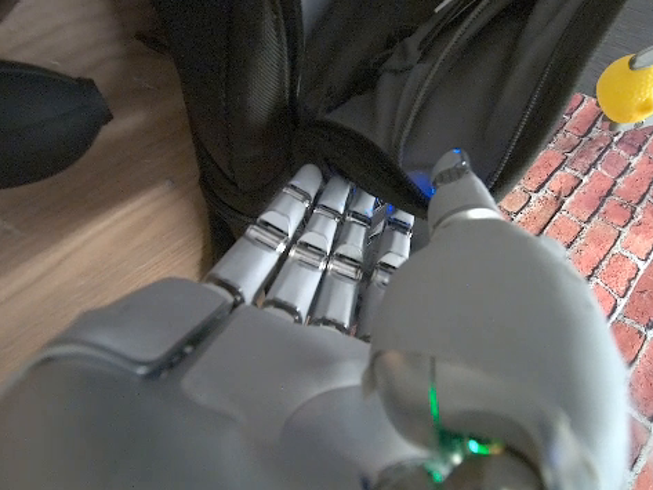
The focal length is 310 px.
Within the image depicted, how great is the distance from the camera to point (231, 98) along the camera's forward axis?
16.5 cm

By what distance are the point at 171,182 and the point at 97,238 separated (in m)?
0.07

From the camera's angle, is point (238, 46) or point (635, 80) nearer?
point (238, 46)

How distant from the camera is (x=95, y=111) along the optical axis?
0.19 meters

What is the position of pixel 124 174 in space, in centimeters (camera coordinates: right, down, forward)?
(-14.9, -4.8, 24.8)

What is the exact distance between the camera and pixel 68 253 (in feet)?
0.84

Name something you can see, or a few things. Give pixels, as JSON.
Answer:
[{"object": "backpack", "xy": [365, 79]}]

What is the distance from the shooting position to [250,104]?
0.541 ft

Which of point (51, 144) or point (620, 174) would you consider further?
point (620, 174)

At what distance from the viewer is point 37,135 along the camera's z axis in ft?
0.57

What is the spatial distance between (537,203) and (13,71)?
0.92m

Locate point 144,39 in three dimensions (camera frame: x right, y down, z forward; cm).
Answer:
(-11.1, -11.7, 20.6)

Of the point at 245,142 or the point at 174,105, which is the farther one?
the point at 174,105

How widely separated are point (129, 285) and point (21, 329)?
7.5 cm

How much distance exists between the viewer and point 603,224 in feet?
2.29

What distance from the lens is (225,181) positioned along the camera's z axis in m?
0.21

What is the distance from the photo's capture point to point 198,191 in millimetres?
301

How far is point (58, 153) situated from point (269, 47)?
0.13 meters
